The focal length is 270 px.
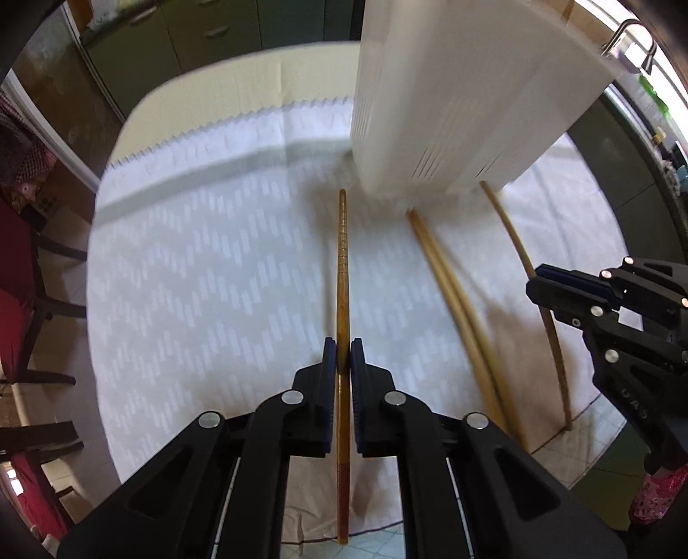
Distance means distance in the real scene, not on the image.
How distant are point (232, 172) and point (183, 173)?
47 millimetres

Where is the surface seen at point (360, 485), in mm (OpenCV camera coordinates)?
(12, 130, 133)

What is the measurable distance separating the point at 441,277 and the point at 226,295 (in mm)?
142

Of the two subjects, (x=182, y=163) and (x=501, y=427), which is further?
(x=182, y=163)

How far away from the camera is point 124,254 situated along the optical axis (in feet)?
0.516

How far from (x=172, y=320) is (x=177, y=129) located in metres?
0.186

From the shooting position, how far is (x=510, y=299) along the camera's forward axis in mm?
170

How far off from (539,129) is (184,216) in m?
0.251

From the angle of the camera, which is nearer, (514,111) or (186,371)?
(514,111)

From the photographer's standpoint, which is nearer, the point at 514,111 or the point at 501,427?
the point at 514,111

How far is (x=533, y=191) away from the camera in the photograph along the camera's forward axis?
7.85 inches

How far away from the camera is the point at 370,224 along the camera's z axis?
17.6 centimetres

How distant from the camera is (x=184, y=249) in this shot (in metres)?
0.162

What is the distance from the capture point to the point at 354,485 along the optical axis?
0.132 m

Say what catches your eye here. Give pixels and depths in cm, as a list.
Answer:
- white slotted utensil holder (455,99): 9.2 cm
- dark brown chopstick (342,275): 14.9 cm
- white patterned tablecloth (214,280): 15.9 cm

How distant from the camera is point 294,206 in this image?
0.175m

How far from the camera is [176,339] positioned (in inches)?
5.80

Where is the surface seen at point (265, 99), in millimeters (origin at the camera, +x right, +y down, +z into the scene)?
(-73, -177, 204)
